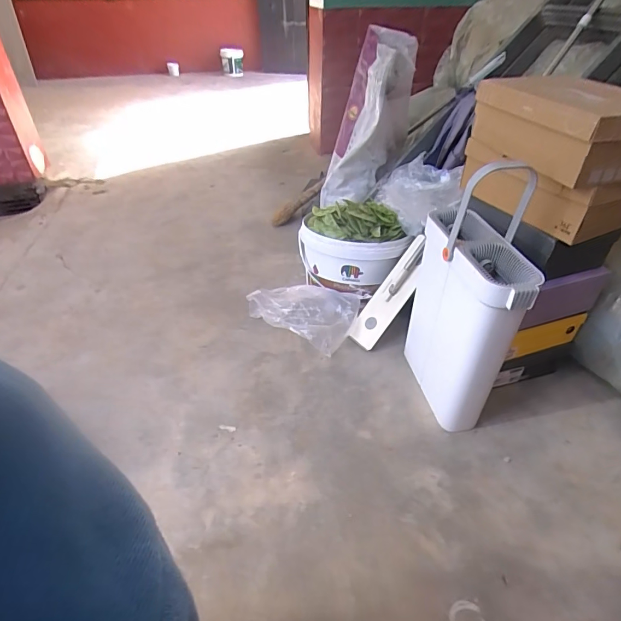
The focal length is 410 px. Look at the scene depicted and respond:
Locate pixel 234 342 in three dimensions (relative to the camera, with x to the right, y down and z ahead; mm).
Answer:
(-230, 97, 1256)

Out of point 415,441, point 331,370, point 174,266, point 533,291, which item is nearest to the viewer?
point 533,291

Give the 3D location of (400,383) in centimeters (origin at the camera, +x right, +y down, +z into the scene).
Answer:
(24.6, 20.0, 113.3)

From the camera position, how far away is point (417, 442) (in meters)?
1.002

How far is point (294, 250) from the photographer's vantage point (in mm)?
1666

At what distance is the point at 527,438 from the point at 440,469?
0.806ft

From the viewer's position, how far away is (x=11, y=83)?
2041mm

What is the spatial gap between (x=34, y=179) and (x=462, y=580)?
2581 millimetres

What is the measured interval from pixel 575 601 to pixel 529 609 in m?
0.090

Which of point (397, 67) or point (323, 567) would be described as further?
point (397, 67)

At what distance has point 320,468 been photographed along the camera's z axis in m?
0.947

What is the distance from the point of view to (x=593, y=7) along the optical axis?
114.3 cm

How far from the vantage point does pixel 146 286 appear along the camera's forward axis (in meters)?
1.455

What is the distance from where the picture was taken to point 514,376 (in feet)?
3.637

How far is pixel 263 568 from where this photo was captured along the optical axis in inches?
31.39

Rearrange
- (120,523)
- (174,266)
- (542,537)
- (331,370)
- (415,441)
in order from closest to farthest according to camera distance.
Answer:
(120,523)
(542,537)
(415,441)
(331,370)
(174,266)

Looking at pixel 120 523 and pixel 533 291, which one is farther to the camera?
pixel 533 291

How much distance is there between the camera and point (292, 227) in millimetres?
1801

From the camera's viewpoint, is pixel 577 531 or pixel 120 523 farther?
pixel 577 531

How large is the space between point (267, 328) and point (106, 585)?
3.729ft

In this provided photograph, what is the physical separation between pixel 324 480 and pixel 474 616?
0.362 metres

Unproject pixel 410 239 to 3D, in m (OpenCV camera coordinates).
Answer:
(0.300, -0.213, 1.238)

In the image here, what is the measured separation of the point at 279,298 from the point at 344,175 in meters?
0.503
